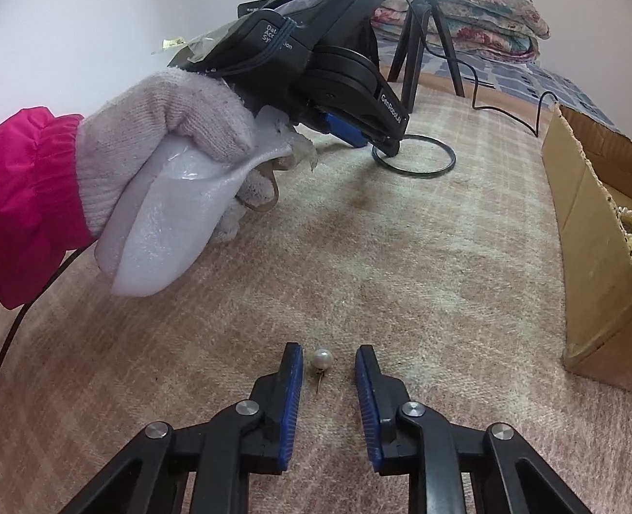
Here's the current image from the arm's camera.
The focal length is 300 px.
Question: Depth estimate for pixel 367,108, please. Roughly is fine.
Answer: 0.14 meters

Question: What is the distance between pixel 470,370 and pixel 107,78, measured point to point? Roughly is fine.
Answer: 0.66 meters

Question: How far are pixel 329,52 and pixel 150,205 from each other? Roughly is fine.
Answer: 0.10 meters

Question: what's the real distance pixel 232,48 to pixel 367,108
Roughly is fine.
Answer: 0.07 meters

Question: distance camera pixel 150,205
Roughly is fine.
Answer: 0.11 meters

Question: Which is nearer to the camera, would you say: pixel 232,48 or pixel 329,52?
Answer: pixel 232,48

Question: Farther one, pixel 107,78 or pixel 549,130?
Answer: pixel 107,78

